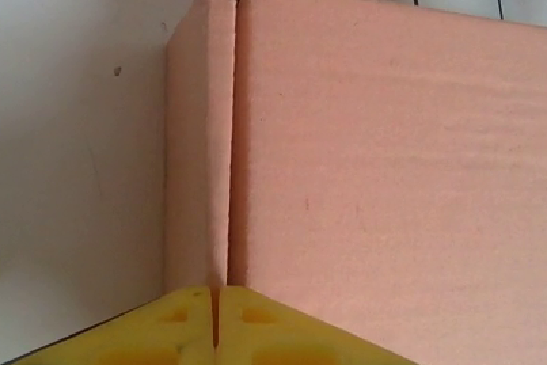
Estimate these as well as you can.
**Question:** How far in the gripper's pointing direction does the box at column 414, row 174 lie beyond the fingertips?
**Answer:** 3.8 centimeters

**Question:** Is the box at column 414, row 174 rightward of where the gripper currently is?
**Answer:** yes

